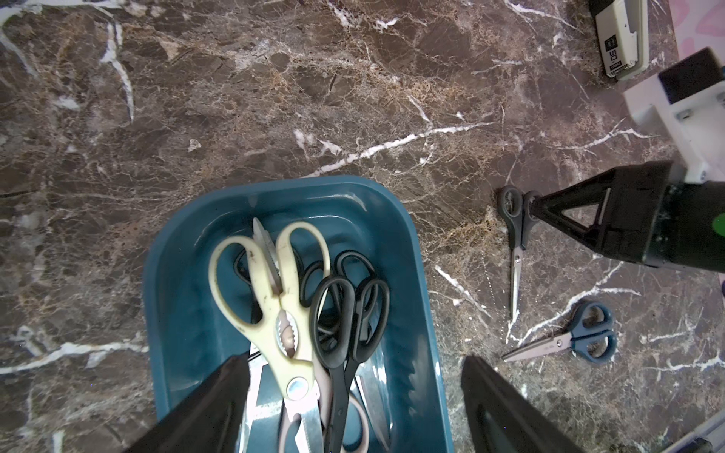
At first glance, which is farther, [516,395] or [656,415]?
[656,415]

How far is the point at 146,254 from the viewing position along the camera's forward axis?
0.614 feet

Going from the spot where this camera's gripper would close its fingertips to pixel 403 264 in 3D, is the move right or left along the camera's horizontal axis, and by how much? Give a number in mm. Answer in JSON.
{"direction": "right", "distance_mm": 37}

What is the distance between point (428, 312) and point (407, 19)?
27.9cm

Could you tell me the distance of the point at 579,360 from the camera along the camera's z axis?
30.8cm

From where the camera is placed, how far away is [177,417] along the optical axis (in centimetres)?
6.3

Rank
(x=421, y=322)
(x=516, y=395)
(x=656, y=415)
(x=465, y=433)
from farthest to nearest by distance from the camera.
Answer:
1. (x=656, y=415)
2. (x=465, y=433)
3. (x=421, y=322)
4. (x=516, y=395)

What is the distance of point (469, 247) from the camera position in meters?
0.271

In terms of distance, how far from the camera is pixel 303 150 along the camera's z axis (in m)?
0.227

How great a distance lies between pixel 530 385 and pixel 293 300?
0.936ft

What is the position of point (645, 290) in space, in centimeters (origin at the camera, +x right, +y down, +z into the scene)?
(40.6, 8.5, 35.4)

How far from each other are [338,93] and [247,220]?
140 mm

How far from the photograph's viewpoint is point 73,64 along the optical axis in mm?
183

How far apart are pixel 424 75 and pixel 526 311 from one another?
0.271 meters

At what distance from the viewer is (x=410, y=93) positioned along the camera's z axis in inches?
10.40

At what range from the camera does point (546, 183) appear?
31.2 cm

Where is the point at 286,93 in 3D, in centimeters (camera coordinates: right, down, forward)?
(-6.1, -11.1, 22.7)

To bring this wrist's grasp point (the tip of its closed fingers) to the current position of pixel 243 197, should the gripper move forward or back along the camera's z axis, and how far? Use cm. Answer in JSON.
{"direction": "forward", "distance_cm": 5.7}

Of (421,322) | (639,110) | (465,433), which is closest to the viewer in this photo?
(421,322)

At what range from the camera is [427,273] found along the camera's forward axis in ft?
0.836

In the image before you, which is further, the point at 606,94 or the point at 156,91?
the point at 606,94

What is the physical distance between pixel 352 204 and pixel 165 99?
0.165m

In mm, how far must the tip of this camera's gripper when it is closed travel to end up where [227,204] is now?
117

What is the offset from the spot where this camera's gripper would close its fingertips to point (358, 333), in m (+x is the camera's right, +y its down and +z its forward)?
(0.003, 0.028, 0.103)

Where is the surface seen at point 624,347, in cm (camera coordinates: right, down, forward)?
(35.5, 15.0, 33.3)

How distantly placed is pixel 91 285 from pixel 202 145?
0.120m

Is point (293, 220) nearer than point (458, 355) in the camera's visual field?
Yes
